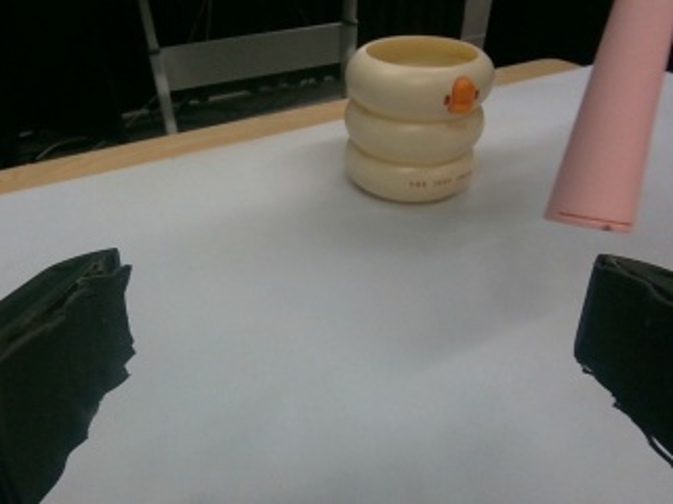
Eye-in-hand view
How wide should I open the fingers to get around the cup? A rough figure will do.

My estimate is 10 centimeters.

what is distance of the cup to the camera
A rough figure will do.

Estimated at 29 centimeters.

